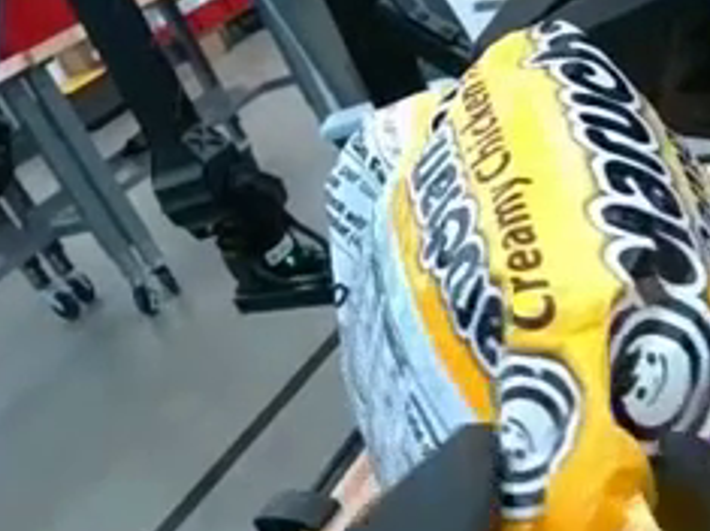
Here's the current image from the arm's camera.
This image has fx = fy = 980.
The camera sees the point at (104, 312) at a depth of 382cm.
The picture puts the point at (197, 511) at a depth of 231cm.
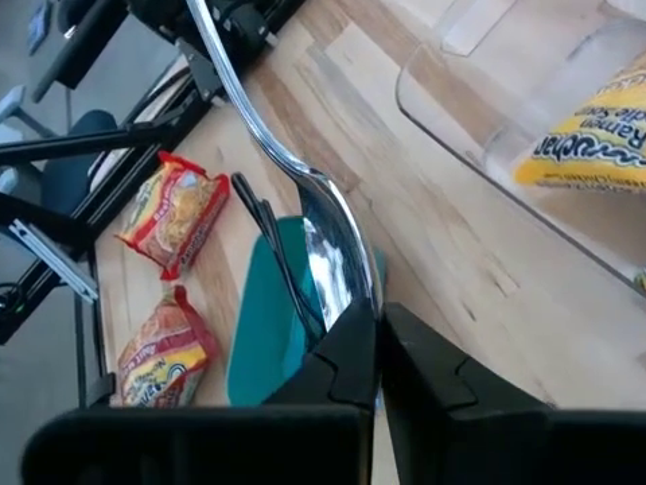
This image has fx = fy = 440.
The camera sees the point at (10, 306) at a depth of 75cm.
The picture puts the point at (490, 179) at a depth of 32cm.
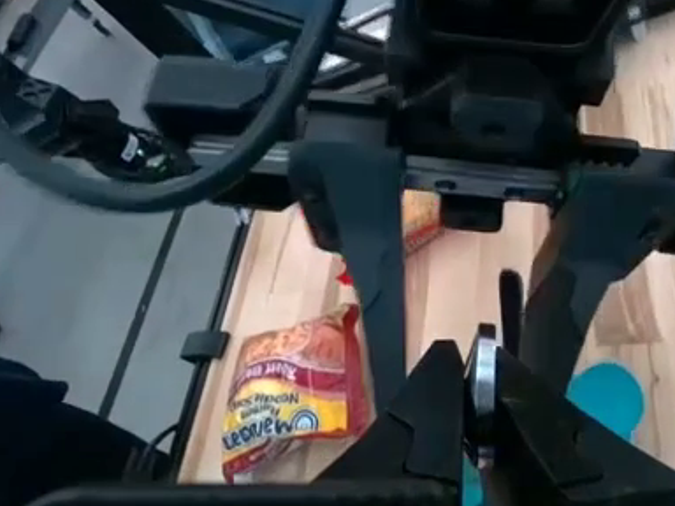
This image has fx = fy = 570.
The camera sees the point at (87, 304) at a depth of 252cm.
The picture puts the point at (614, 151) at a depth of 15cm.
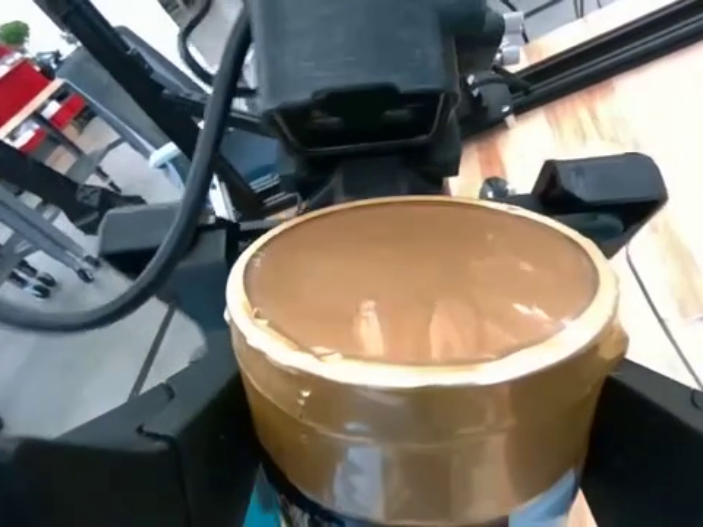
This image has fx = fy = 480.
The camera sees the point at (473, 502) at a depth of 7cm.
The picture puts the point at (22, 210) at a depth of 291cm.
